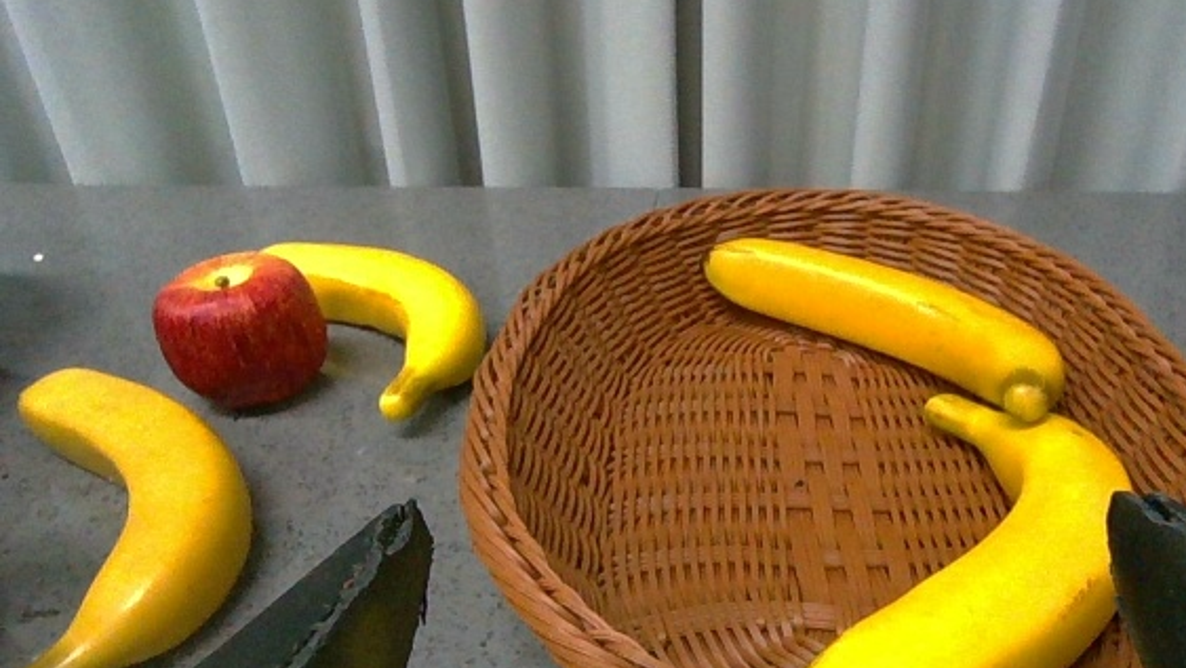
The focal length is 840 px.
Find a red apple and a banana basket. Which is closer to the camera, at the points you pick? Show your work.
Red apple: at (241, 327), depth ≈ 36.7 cm
Banana basket: at (704, 483), depth ≈ 33.0 cm
Compare the depths: 33.0 < 36.7
Answer: banana basket
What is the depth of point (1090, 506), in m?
0.266
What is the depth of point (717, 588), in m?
0.285
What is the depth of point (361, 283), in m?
0.442
